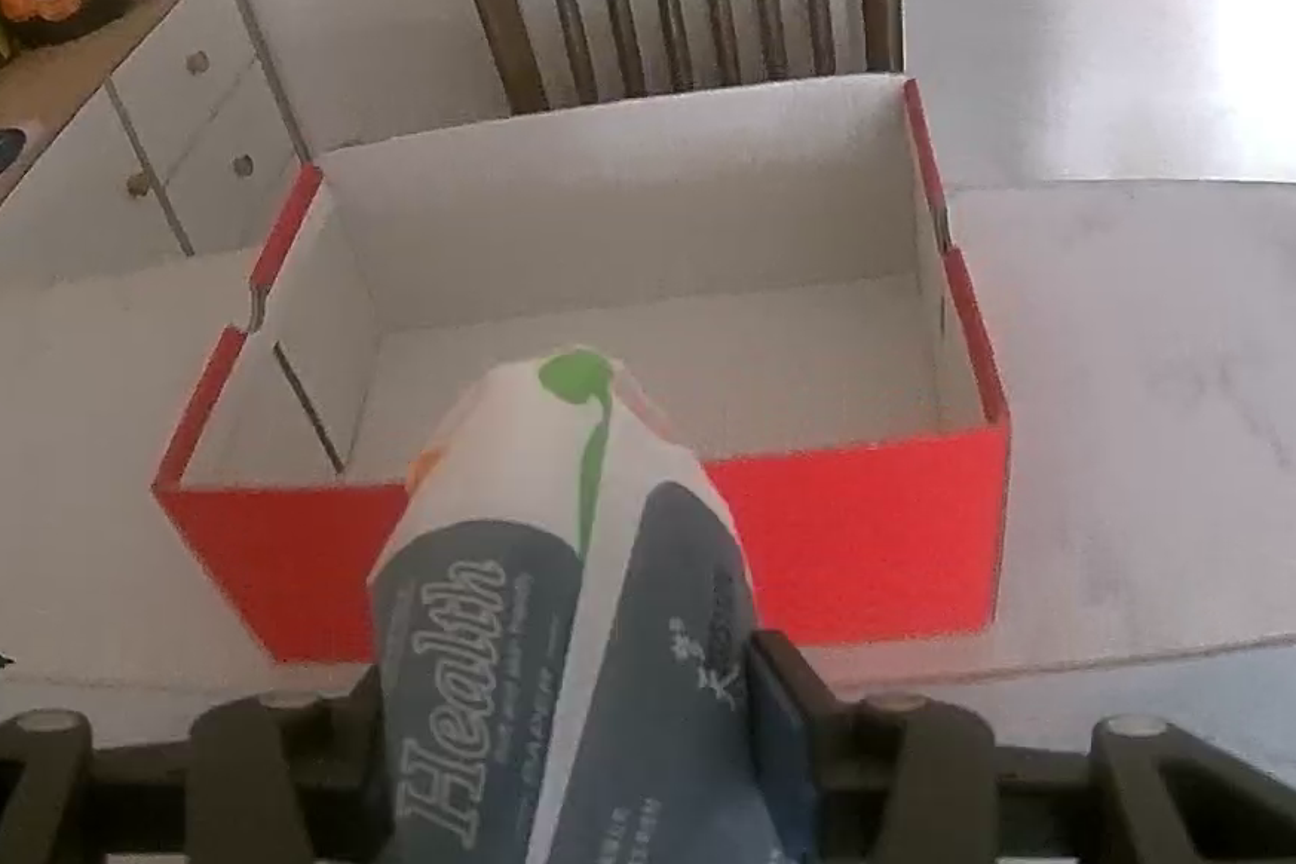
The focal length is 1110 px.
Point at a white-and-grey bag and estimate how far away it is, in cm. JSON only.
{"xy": [563, 658], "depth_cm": 11.0}
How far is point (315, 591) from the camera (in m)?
0.385
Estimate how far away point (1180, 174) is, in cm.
122.9
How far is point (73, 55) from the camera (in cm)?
98.5
